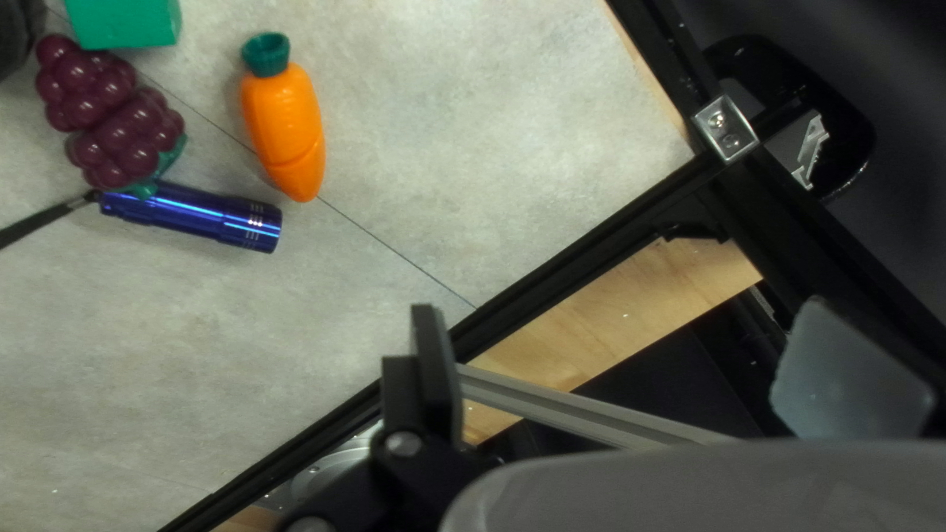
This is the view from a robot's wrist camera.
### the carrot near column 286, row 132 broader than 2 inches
no

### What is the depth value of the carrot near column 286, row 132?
Around 27.3 centimeters.

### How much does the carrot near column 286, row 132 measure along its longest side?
It's 7.9 centimeters long.

